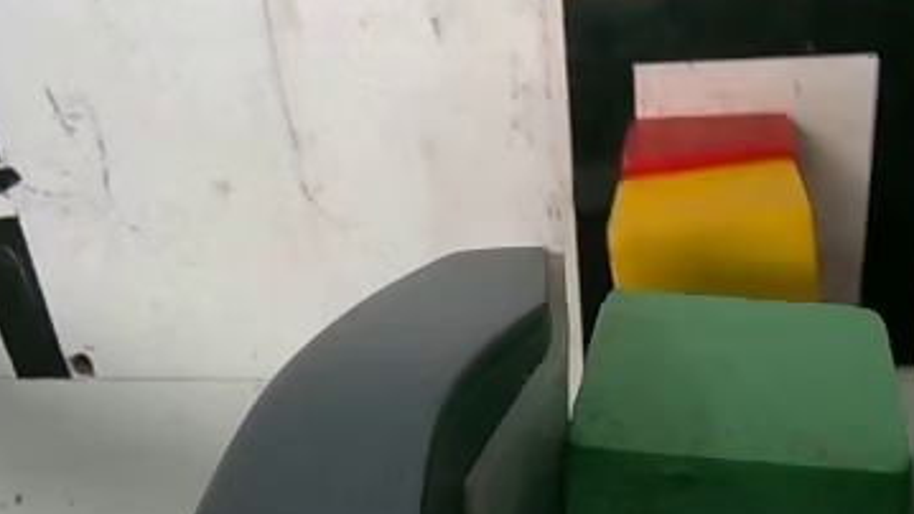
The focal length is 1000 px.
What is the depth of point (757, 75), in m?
0.257
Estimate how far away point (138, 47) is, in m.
0.274
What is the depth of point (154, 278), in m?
0.307
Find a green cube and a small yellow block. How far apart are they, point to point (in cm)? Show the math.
Green cube: pixel (681, 510), depth ≈ 11.1 cm
Small yellow block: pixel (726, 230), depth ≈ 21.1 cm
Gap across the image ≈ 5.3 cm
Depth gap = 21.1 − 11.1 = 10.0 cm
Straight-line distance = √(gap across the image² + depth gap²) = √(5.3² + 10.0²) = 11.3 cm
